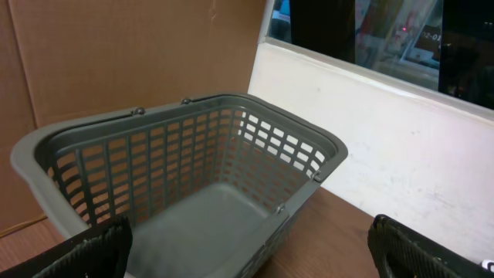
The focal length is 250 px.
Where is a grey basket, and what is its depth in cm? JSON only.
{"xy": [210, 165], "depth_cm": 62.3}
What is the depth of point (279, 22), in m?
0.790
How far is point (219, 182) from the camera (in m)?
0.659
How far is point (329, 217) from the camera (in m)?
0.690
